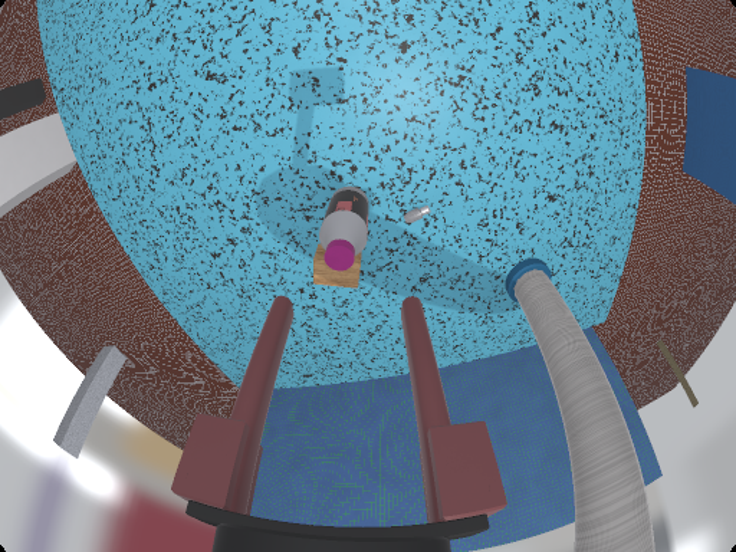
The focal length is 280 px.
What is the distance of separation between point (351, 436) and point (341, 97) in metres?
0.693

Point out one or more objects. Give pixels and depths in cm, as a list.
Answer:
- block [335, 276]: 40.8 cm
- plug [416, 214]: 38.0 cm
- bottle [344, 227]: 28.9 cm

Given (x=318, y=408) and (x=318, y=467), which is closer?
(x=318, y=467)

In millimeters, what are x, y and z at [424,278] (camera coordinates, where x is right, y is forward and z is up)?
(95, 465, -4)

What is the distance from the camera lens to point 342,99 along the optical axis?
0.991ft

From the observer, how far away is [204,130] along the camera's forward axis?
316 mm

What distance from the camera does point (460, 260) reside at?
443mm

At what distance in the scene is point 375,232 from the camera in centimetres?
41.6

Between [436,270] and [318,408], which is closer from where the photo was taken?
[436,270]

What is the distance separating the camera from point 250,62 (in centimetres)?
26.5

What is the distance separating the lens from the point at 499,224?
0.401 m

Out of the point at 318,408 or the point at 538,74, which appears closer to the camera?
the point at 538,74

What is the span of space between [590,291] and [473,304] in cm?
28.3

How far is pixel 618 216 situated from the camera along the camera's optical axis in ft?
1.218

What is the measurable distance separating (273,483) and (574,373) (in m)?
0.690

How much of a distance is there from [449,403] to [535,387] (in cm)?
22.0

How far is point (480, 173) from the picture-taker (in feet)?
1.162

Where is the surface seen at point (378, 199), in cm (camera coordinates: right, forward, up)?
(1.5, 38.4, 10.7)
